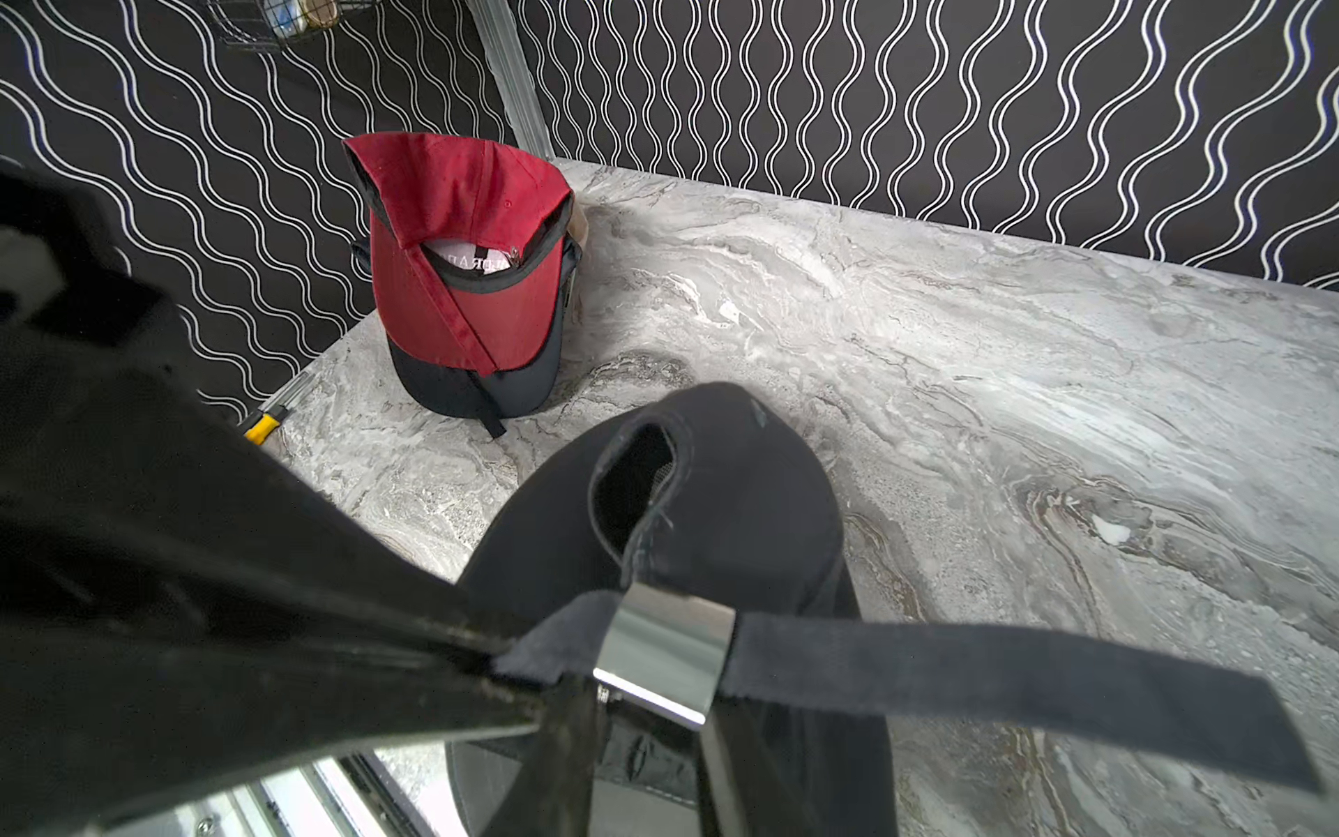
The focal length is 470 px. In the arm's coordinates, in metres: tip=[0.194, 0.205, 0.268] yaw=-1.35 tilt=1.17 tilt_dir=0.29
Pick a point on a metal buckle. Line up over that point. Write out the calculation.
Metal buckle: pixel (667, 640)
Going straight down, the gripper lands at: (720, 783)
Error right in the picture ≈ 0.007 m (measured in the arm's xy plane; from this camera angle, the point appears left of the landing spot)
Error up in the picture ≈ -0.001 m
Picture right, in the arm's axes = (cos(yaw), sin(yaw)) = (cos(-1.35), sin(-1.35)) = (0.219, -0.976)
Picture up, in the arm's axes = (-sin(yaw), cos(yaw)) = (0.976, 0.219)
Move = error right × picture right + error up × picture up = 0.007 × (0.219, -0.976) + (-0.001) × (0.976, 0.219) = (0.001, -0.007) m
Goal = tip + move = (0.194, 0.205) + (0.001, -0.007) = (0.195, 0.198) m
Distance to move = √(0.001² + (-0.007)²) = 0.007 m
Lined up before moving (within 0.02 m)? 0.007 < 0.02, so yes
